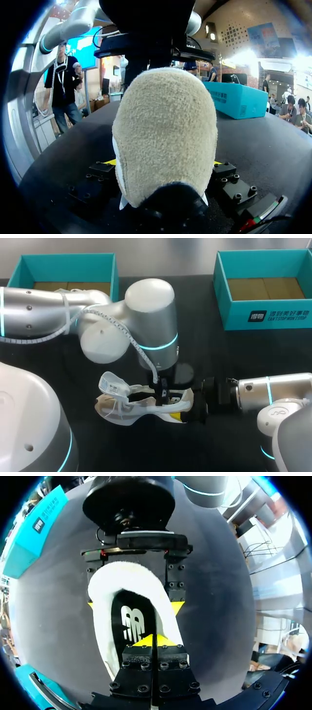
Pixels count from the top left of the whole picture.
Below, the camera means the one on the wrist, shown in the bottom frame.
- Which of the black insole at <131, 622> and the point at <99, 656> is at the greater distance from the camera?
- the point at <99, 656>
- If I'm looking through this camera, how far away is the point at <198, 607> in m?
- 0.178 metres
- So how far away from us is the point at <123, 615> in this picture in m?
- 0.125 metres
